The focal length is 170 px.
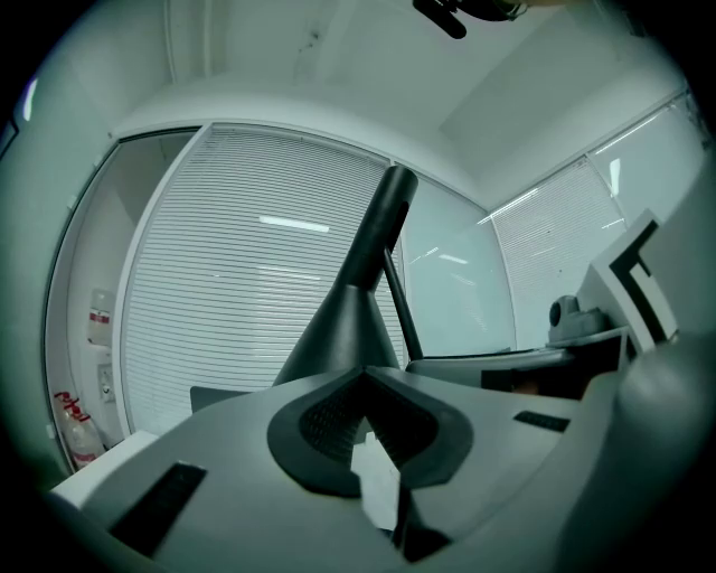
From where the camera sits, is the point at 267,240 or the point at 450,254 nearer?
the point at 267,240

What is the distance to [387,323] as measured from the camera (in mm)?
727

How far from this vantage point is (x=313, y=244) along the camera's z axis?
26.75 inches

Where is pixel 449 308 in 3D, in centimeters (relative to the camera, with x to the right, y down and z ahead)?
(50.5, 13.0, 88.8)

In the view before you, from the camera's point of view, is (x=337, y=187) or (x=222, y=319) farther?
(x=337, y=187)

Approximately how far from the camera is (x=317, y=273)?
657mm

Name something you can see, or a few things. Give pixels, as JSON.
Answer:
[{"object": "shade", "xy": [342, 325]}]

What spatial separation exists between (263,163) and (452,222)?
124.5cm

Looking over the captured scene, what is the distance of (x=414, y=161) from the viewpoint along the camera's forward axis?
3.653ft

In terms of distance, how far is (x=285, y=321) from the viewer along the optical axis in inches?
22.41

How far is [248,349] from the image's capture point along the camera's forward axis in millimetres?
495

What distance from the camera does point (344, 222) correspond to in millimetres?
762

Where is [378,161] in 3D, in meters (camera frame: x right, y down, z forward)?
(0.126, -0.836, 0.986)

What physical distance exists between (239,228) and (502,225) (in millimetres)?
2052

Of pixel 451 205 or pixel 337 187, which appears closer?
pixel 337 187

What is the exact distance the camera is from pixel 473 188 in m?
1.437

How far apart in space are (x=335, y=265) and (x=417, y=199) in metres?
0.758

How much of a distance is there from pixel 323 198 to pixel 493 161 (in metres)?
1.959
